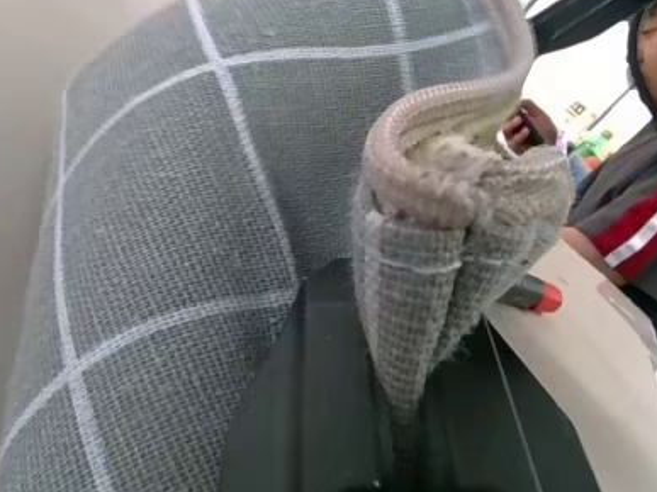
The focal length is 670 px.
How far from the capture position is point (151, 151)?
10.2cm

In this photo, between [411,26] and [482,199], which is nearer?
[482,199]

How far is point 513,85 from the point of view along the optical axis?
0.295 feet

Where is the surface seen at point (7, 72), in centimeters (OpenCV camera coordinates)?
(-9.7, -5.3, 19.9)

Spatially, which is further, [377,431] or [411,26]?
[411,26]

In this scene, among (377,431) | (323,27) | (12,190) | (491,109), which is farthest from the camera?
(12,190)

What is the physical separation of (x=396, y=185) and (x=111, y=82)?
81mm

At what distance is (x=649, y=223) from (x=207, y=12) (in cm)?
94.1

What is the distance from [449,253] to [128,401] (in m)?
0.043

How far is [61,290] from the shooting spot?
96 mm

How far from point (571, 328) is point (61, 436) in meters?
0.395

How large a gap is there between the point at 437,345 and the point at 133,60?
8.5cm

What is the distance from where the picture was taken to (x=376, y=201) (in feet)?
0.204

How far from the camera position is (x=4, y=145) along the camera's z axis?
170 mm

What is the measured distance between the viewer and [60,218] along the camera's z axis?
0.110 metres

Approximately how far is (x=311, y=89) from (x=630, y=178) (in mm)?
1000

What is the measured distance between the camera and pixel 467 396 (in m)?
0.062

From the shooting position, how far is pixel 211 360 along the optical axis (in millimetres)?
84

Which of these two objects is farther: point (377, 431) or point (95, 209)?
point (95, 209)

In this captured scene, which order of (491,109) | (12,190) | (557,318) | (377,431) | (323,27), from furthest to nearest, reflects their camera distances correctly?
(557,318)
(12,190)
(323,27)
(491,109)
(377,431)

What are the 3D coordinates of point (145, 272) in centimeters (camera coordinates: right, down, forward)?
(-2.5, 0.4, 9.0)

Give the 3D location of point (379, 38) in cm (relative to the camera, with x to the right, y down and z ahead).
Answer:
(0.9, -3.6, 11.5)

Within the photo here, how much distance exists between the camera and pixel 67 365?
0.086 metres
